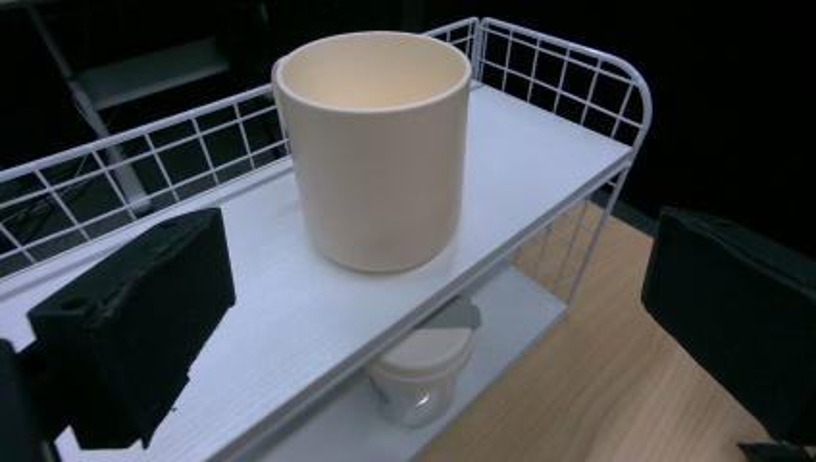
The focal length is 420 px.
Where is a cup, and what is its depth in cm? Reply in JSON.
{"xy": [372, 87], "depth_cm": 21.8}
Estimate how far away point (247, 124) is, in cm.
194.2
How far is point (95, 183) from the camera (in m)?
1.651
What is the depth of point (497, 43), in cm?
81.3
